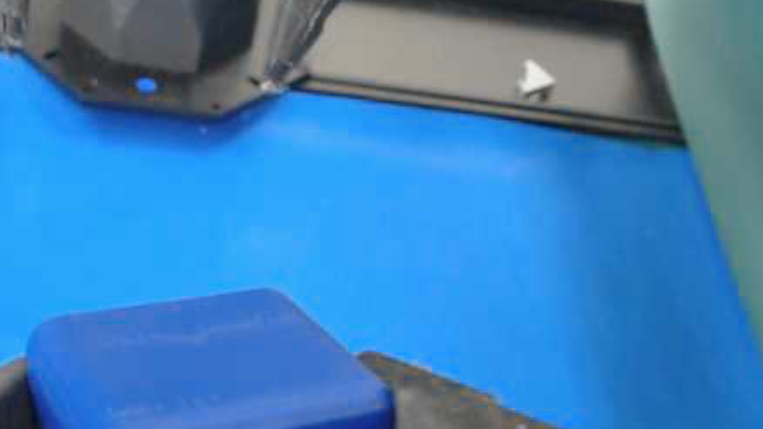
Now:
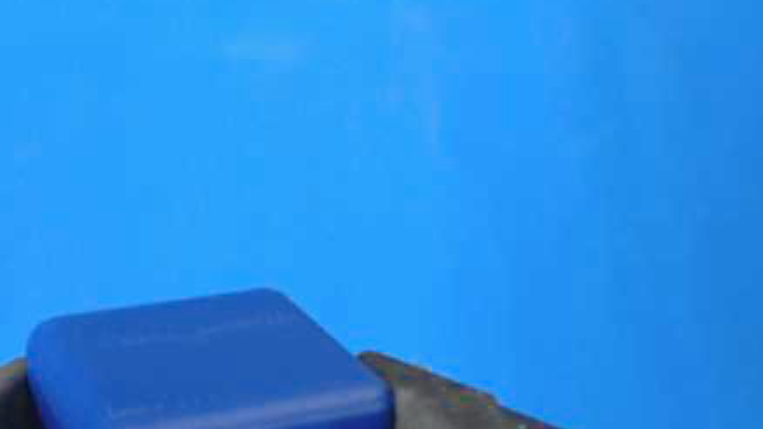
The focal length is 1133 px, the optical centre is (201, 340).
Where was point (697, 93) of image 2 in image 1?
out of view
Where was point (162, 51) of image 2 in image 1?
out of view
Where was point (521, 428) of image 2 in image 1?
on the gripper
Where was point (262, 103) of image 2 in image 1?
out of view
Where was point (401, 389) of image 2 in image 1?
on the gripper
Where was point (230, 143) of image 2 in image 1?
out of view
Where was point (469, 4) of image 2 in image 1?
out of view
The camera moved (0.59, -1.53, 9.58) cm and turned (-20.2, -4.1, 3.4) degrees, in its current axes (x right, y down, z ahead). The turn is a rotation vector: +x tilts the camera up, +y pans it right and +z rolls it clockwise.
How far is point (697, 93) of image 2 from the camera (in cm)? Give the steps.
Same point in image 1: out of view, so can't triangulate
Depth ≈ 42.2 cm
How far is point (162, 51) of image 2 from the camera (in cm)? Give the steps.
Same point in image 1: out of view, so can't triangulate
Depth ≈ 41.4 cm
